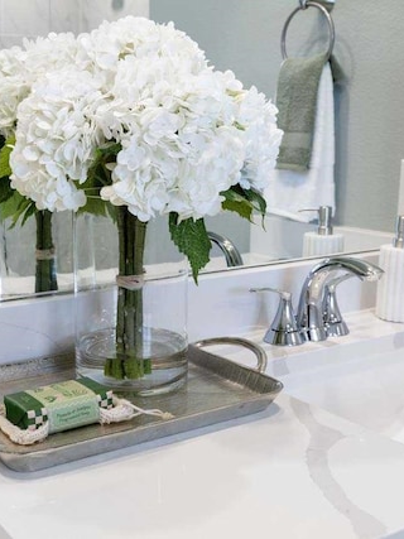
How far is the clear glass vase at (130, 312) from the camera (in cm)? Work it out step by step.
Edge pixels: (124, 206), (128, 394)
True size ≈ 25.7 cm
Apparent size = √((128 − 124)² + (394 − 206)²) = 188 px
Focal length ≈ 730 px
Depth = focal length × true size / apparent size = 730 × 25.7 / 188 = 99.8 cm
